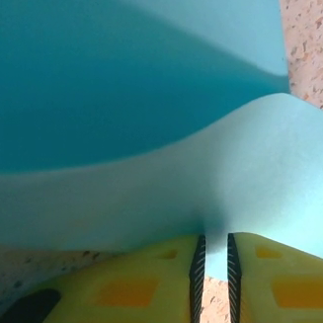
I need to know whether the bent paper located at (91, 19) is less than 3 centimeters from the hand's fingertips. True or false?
False.
